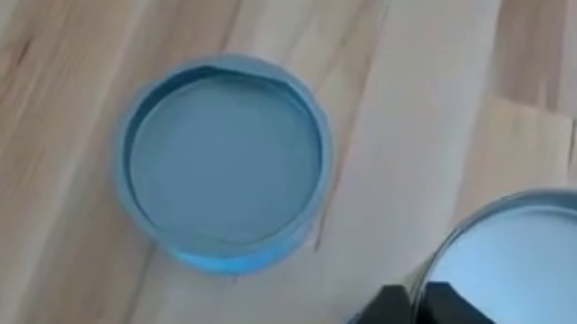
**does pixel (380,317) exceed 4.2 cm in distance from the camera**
Yes

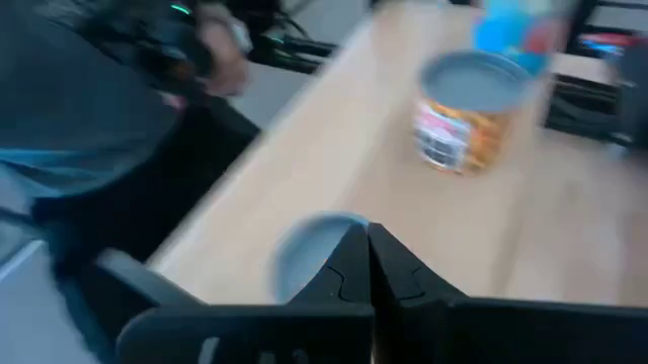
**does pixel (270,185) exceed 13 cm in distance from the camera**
Yes

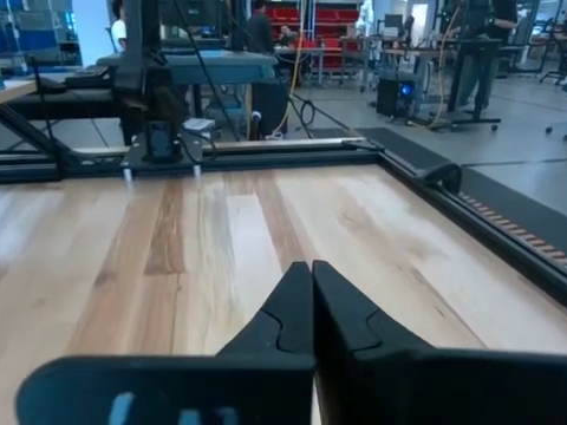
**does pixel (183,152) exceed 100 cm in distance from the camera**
No

